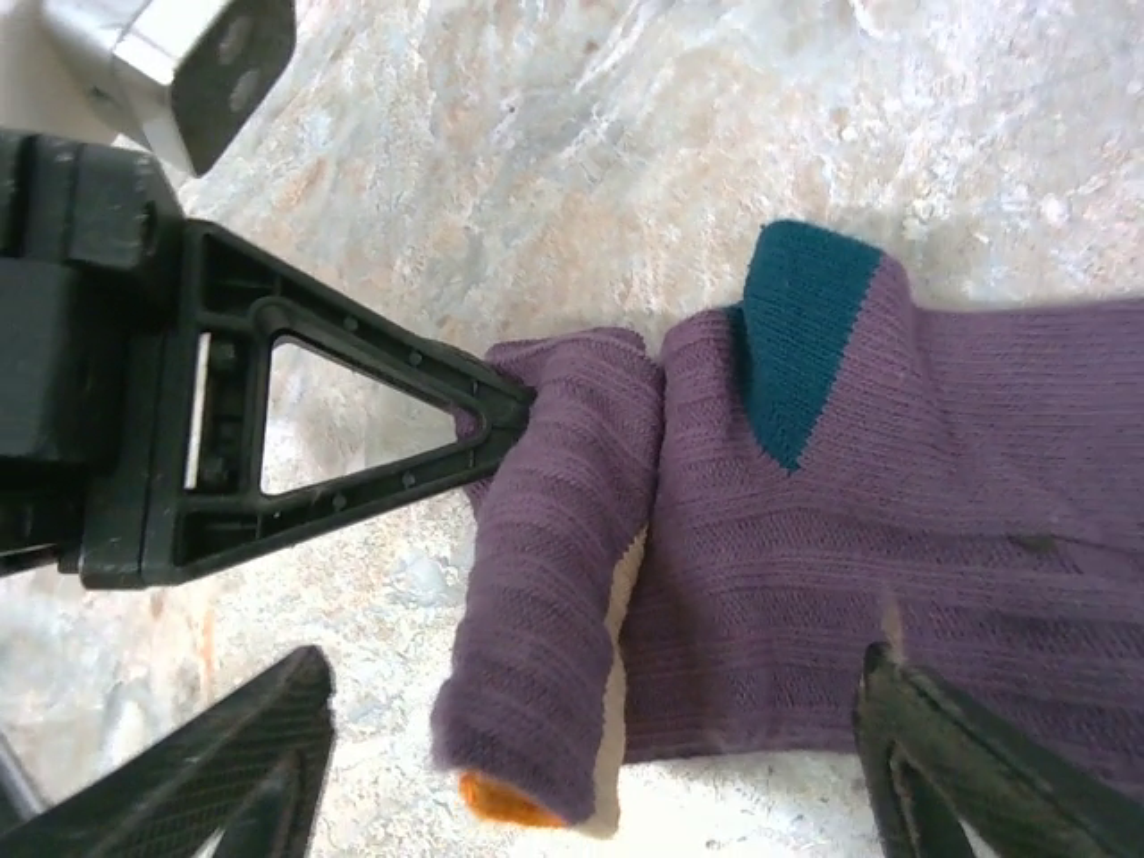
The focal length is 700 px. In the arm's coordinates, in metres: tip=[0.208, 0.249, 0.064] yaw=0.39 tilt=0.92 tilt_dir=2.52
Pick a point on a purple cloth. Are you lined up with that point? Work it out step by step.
Purple cloth: at (546, 572)
Spot straight below the gripper: (736, 671)
Gap right in the picture ≈ -0.022 m
Gap up in the picture ≈ 0.018 m
Picture right, in the arm's axes = (cos(yaw), sin(yaw)) = (cos(0.39), sin(0.39)) = (0.925, 0.380)
Picture up, in the arm's axes = (-sin(yaw), cos(yaw)) = (-0.380, 0.925)
Move = gap right × picture right + gap up × picture up = -0.022 × (0.925, 0.380) + 0.018 × (-0.380, 0.925) = (-0.027, 0.008) m
Target = tip + move = (0.208, 0.249) + (-0.027, 0.008) = (0.181, 0.257) m
Length of the move = √((-0.027)² + 0.008²) = 0.028 m
Lined up (within 0.02 m)? 0.028 ≥ 0.02, so no
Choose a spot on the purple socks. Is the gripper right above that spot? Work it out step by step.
Purple socks: at (858, 537)
Spot straight below the gripper: (736, 671)
Gap right in the picture ≈ 0.024 m
Gap up in the picture ≈ 0.024 m
Picture right, in the arm's axes = (cos(yaw), sin(yaw)) = (cos(0.39), sin(0.39)) = (0.925, 0.380)
Picture up, in the arm's axes = (-sin(yaw), cos(yaw)) = (-0.380, 0.925)
Move = gap right × picture right + gap up × picture up = 0.024 × (0.925, 0.380) + 0.024 × (-0.380, 0.925) = (0.013, 0.031) m
Target = tip + move = (0.208, 0.249) + (0.013, 0.031) = (0.221, 0.280) m
Length of the move = √(0.013² + 0.031²) = 0.034 m
Lined up (within 0.02 m)? 0.034 ≥ 0.02, so no
